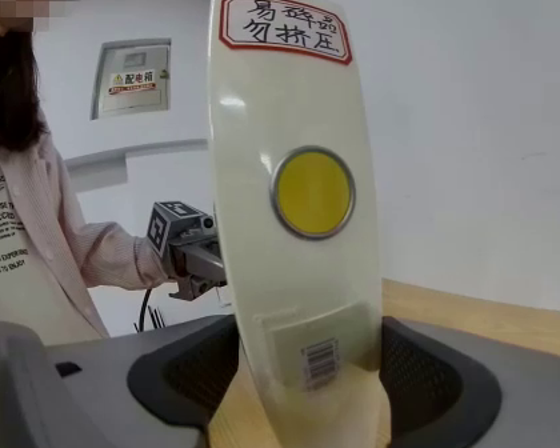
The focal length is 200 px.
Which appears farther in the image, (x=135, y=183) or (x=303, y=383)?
(x=135, y=183)

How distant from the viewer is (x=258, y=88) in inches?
2.44

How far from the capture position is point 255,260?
0.07m

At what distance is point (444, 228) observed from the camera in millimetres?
367

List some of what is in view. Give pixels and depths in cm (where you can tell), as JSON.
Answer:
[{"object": "red-bordered label", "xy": [284, 28], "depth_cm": 6.0}, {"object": "round yellow sticker", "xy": [311, 191]}, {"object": "barcode sticker", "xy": [316, 364], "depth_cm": 7.1}]

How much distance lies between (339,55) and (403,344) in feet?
0.40

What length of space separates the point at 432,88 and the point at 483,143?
161mm

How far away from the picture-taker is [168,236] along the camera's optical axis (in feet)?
0.91

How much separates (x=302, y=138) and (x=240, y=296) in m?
0.06

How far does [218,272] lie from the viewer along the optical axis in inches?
8.61

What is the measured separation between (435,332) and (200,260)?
0.23m

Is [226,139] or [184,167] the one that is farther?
[184,167]

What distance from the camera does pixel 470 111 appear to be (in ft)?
0.83

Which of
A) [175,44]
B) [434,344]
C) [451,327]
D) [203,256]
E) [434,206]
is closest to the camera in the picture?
[434,344]

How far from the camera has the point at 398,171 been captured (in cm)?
43.9

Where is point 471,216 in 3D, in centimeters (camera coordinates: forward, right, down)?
(30.7, 39.3, -1.0)

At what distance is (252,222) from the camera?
0.08m

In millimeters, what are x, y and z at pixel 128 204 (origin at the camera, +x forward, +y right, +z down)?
(960, -806, -92)
